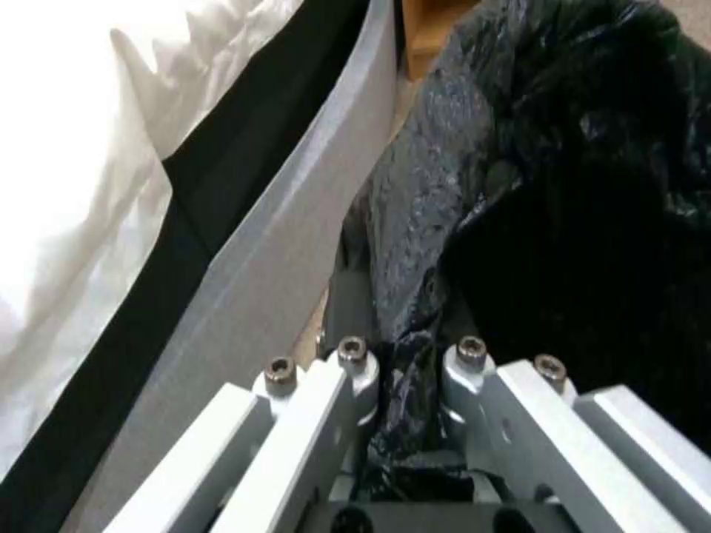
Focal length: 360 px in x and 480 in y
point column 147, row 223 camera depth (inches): 12
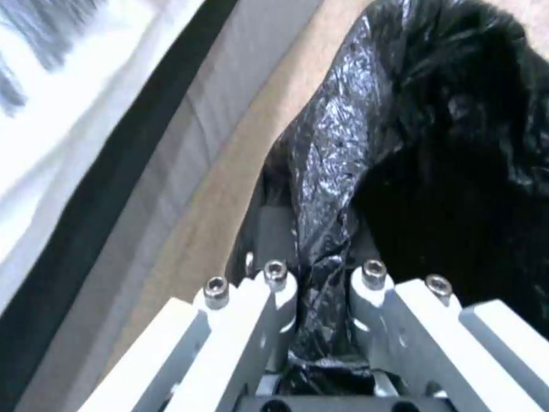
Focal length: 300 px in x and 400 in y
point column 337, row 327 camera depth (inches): 4
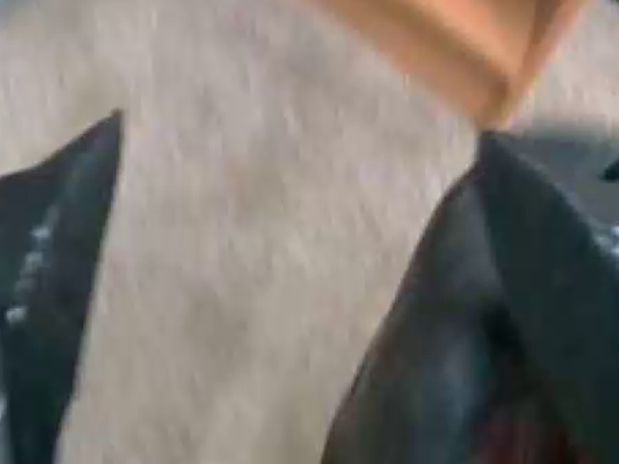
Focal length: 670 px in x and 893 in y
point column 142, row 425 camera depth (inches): 17
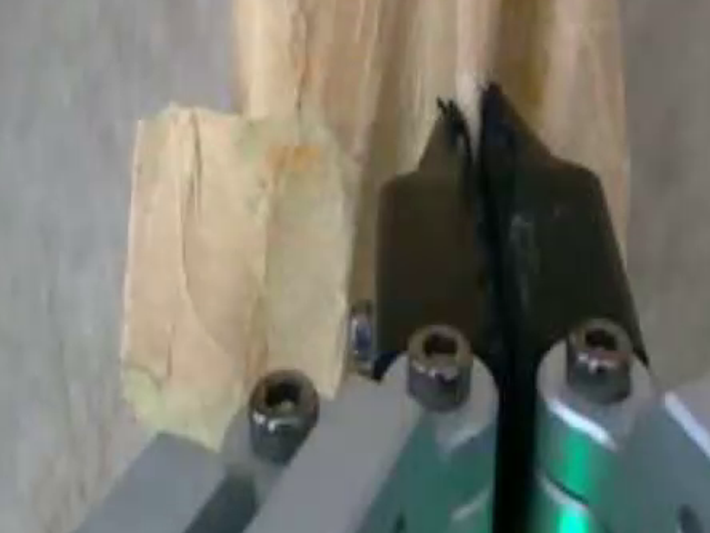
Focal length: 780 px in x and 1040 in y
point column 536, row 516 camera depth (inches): 4
